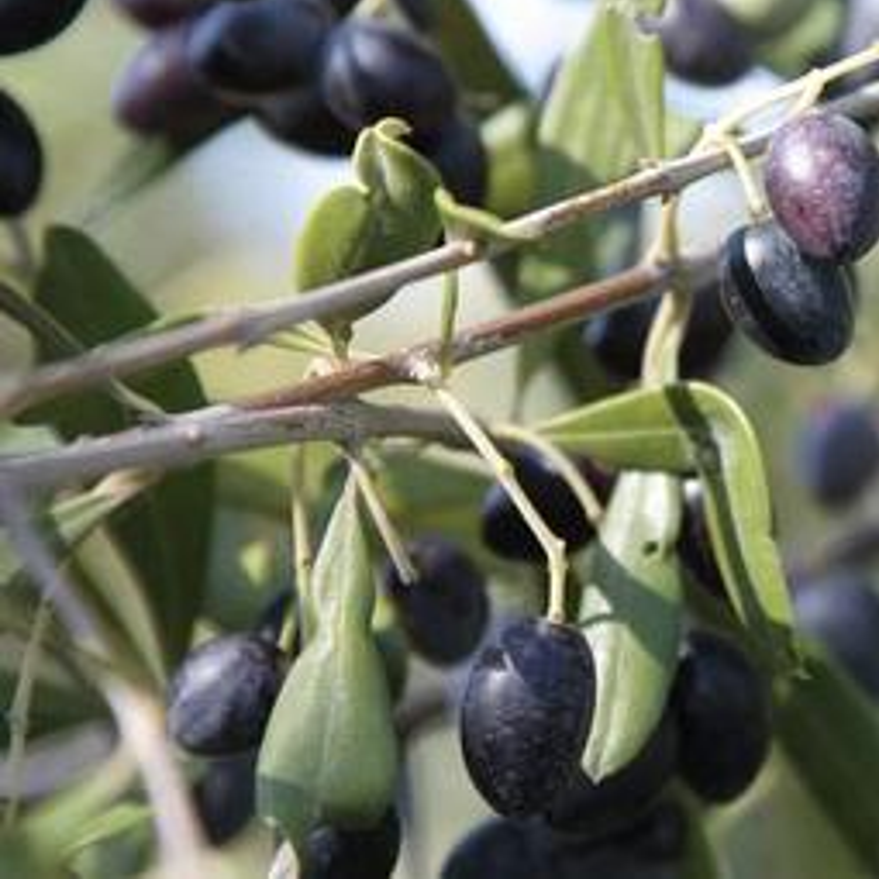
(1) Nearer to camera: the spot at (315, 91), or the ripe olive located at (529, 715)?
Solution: The ripe olive located at (529, 715)
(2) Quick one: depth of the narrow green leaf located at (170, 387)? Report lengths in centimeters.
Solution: 41.3 centimeters
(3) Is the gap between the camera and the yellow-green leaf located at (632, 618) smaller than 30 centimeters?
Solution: No
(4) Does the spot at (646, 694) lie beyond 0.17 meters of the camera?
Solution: Yes
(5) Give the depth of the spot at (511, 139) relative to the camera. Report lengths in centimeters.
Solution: 47.5 centimeters
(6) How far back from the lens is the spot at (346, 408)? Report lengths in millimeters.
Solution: 391 millimeters
